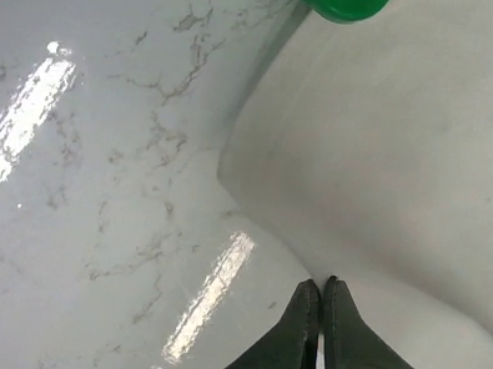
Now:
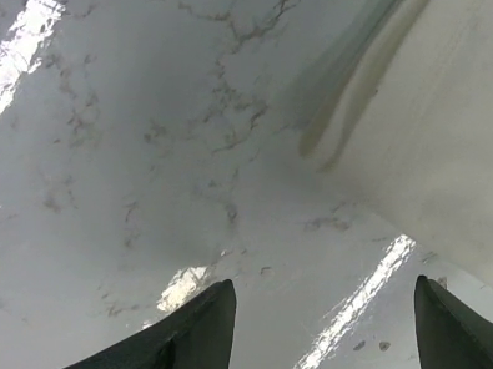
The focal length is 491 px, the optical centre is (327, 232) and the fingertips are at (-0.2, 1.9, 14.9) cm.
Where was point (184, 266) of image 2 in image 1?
[138, 244]
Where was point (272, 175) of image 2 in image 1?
[194, 181]
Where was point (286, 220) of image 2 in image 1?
[208, 211]
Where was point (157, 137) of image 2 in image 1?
[117, 159]
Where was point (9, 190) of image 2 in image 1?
[26, 195]
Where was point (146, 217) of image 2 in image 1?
[112, 211]
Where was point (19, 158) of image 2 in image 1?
[32, 175]
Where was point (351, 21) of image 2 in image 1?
[237, 82]
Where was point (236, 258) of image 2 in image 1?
[174, 239]
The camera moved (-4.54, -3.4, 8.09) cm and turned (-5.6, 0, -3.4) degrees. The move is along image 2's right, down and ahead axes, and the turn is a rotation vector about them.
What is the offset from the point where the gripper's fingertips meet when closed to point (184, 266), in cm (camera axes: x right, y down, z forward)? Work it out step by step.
Same point in image 1: (138, 244)
Lens distortion: small
Without the rotation = (138, 244) rotated by (5.6, 0, 3.4) degrees = (138, 185)
Disparity in y = 185 - 266 = -81 px
Pixels from centre = 185 - 232 = -47 px
Depth = (focal length * move down - pixels from centre * move ahead) / disparity = (491 * (-3.4) - (-47) * 8.09) / (-81) = (-1669.4 - (-380.23)) / (-81) = -1289.17 / (-81) = 15.9 cm
Right of the camera = (x - centre x) * depth / focal length = (184 - 327) * 15.9 / 491 = -4.6 cm
Down from the camera = (y - centre y) * depth / focal length = (266 - 232) * 15.9 / 491 = 1.1 cm
From the fingertips = (right, down, depth) - fingertips = (-4.6, 1.1, 15.9) - (-0.2, 1.9, 14.9) = (-4.4, -0.8, 1.0) cm
Between the fingers? maybe
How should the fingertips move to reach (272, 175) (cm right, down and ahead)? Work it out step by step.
Same point in image 1: (194, 181)
Lens distortion: small
Without the rotation = (194, 181) rotated by (5.6, 0, 3.4) degrees = (197, 124)
Disparity in x = 197 - 272 = -75 px
Pixels from centre = 197 - 327 = -130 px
Depth = (focal length * move right - pixels from centre * move ahead) / disparity = (491 * (-4.54) - (-130) * 8.09) / (-75) = (-2229.14 - (-1051.7)) / (-75) = -1177.44 / (-75) = 15.7 cm
Right of the camera = (x - centre x) * depth / focal length = (272 - 327) * 15.7 / 491 = -1.8 cm
Down from the camera = (y - centre y) * depth / focal length = (175 - 232) * 15.7 / 491 = -1.8 cm
From the fingertips = (right, down, depth) - fingertips = (-1.8, -1.8, 15.7) - (-0.2, 1.9, 14.9) = (-1.6, -3.7, 0.8) cm
Between the fingers? no
